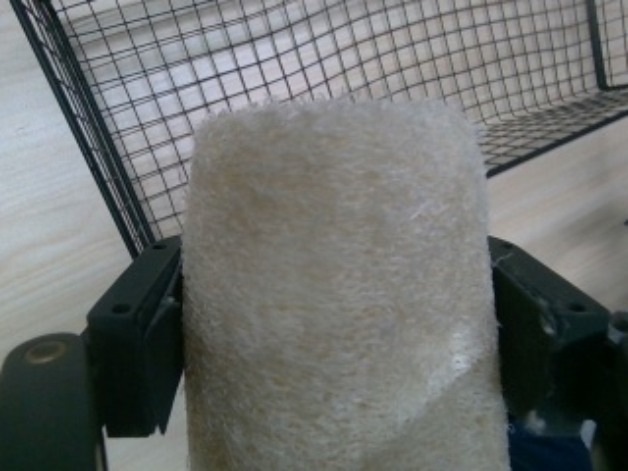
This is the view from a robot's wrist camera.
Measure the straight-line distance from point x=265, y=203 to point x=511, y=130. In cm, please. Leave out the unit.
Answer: 30.1
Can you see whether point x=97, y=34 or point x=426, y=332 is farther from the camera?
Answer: point x=97, y=34
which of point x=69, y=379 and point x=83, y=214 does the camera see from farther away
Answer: point x=83, y=214
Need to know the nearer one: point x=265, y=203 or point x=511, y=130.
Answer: point x=265, y=203
